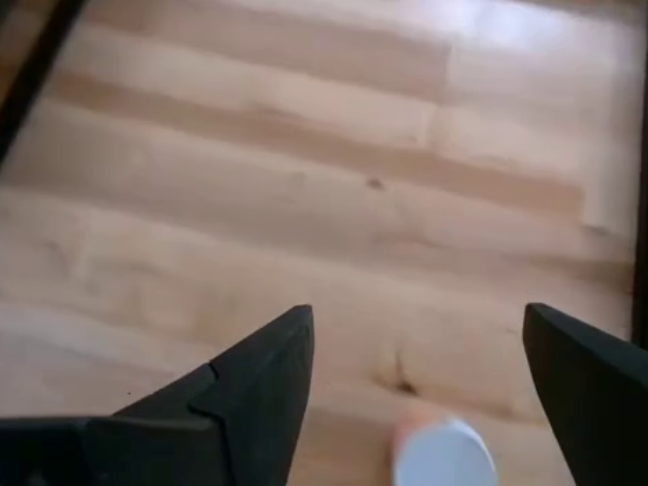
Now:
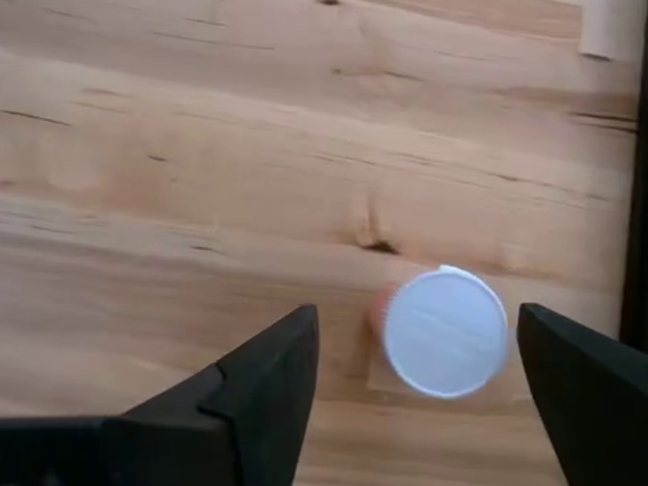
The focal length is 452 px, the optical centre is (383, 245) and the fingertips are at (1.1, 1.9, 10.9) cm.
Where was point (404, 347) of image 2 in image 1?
[415, 474]
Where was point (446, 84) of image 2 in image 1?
[465, 250]
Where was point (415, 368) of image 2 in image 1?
out of view
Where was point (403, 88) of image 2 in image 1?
[429, 253]
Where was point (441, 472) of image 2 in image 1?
out of view
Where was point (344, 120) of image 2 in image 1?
[381, 278]
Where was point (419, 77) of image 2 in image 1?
[443, 244]
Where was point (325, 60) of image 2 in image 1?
[369, 230]
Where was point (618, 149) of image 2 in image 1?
[616, 308]
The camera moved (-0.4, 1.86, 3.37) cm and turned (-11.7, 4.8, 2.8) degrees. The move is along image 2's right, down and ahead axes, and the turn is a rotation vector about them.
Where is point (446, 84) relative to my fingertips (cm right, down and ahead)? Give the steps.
In image 1: (465, 250)
Lens distortion: small
Without the rotation = (465, 250) rotated by (11.7, -4.8, -2.8) degrees = (425, 154)
Parallax in y = 154 - 84 = 70 px
Pixels from centre = 154 - 245 = -91 px
Depth = (focal length * move down - pixels from centre * move ahead) / parallax = (452 * 1.86 - (-91) * 3.37) / 70 = (840.72 - (-306.67)) / 70 = 1147.39 / 70 = 16.4 cm
Right of the camera = (x - centre x) * depth / focal length = (446 - 383) * 16.4 / 452 = 2.3 cm
Down from the camera = (y - centre y) * depth / focal length = (84 - 245) * 16.4 / 452 = -5.8 cm
From the fingertips = (right, down, depth) - fingertips = (2.3, -5.8, 16.4) - (1.1, 1.9, 10.9) = (1.2, -7.7, 5.5) cm
Between the fingers? no
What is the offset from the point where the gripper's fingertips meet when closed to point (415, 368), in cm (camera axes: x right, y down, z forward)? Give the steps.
In image 1: out of view, so can't triangulate
Depth by eye ~ 10.6 cm
Right of the camera = (x - centre x) * depth / focal length = (415 - 383) * 10.6 / 452 = 0.8 cm
Down from the camera = (y - centre y) * depth / focal length = (368 - 245) * 10.6 / 452 = 2.9 cm
From the fingertips = (right, down, depth) - fingertips = (0.8, 2.9, 10.6) - (1.1, 1.9, 10.9) = (-0.3, 1.0, -0.3) cm
Between the fingers? yes
